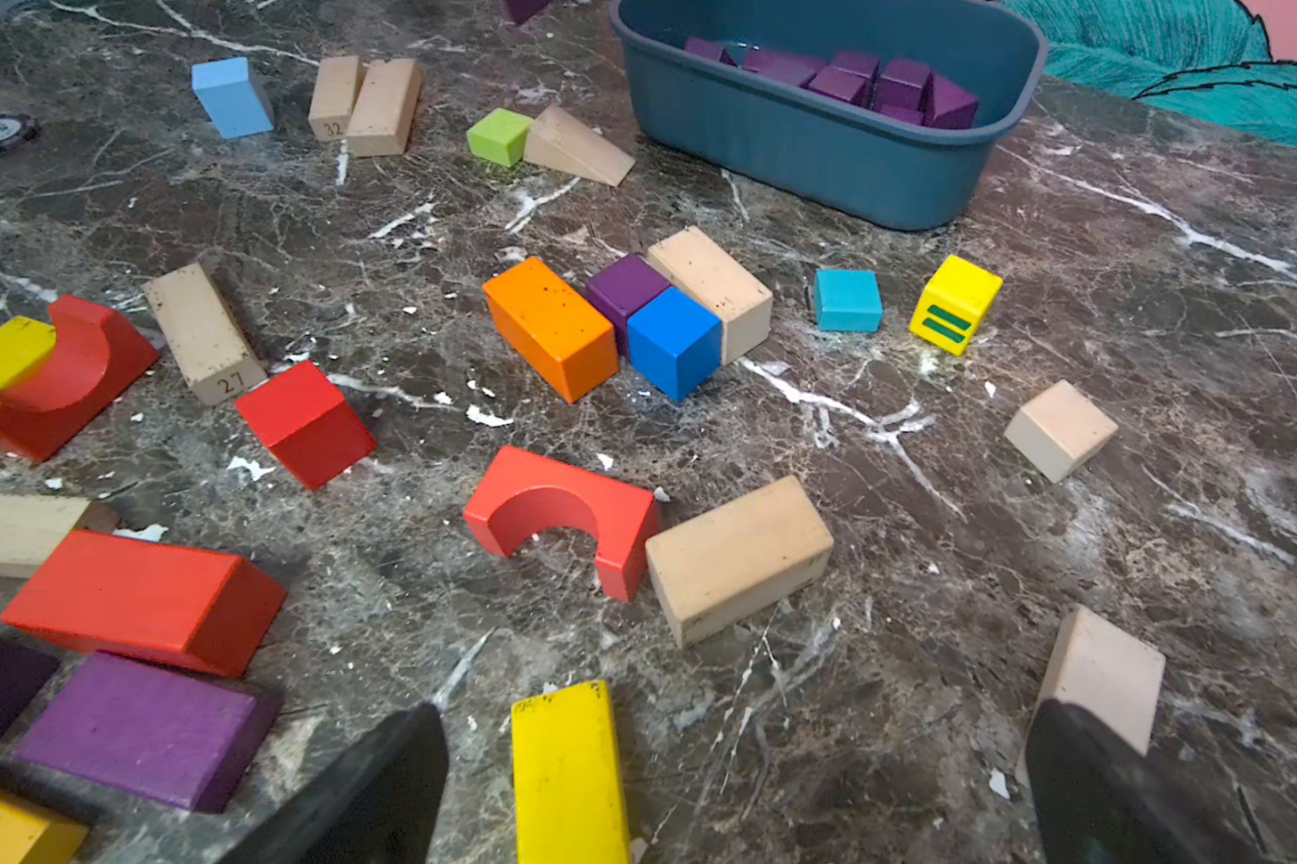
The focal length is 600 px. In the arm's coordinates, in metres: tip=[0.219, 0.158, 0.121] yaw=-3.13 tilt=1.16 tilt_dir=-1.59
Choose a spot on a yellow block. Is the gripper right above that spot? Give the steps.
Yellow block: pixel (570, 806)
Going straight down, the gripper lands at: (706, 838)
Offset right in the picture ≈ -0.040 m
Offset up in the picture ≈ 0.005 m
Picture right, in the arm's axes = (cos(yaw), sin(yaw)) = (cos(-3.13), sin(-3.13)) = (-1.000, -0.012)
Picture up, in the arm's axes = (-sin(yaw), cos(yaw)) = (0.012, -1.000)
Move = offset right * picture right + offset up * picture up = -0.040 * (-1.000, -0.012) + 0.005 * (0.012, -1.000) = (0.040, -0.005) m
New position = tip + move = (0.219, 0.158) + (0.040, -0.005) = (0.259, 0.153) m
Distance to move = sqrt(0.040^2 + (-0.005)^2) = 0.040 m
Lined up (within 0.02 m)? 0.040 >= 0.02, so no
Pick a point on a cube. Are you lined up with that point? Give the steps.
Cube: pixel (303, 420)
Going straight down, the gripper lands at: (706, 838)
Offset right in the picture ≈ -0.156 m
Offset up in the picture ≈ 0.117 m
Picture right, in the arm's axes = (cos(yaw), sin(yaw)) = (cos(-3.13), sin(-3.13)) = (-1.000, -0.012)
Picture up, in the arm's axes = (-sin(yaw), cos(yaw)) = (0.012, -1.000)
Move = offset right * picture right + offset up * picture up = -0.156 * (-1.000, -0.012) + 0.117 * (0.012, -1.000) = (0.157, -0.115) m
New position = tip + move = (0.219, 0.158) + (0.157, -0.115) = (0.376, 0.043) m
Distance to move = sqrt(0.157^2 + (-0.115)^2) = 0.195 m
Lined up (within 0.02 m)? 0.195 >= 0.02, so no
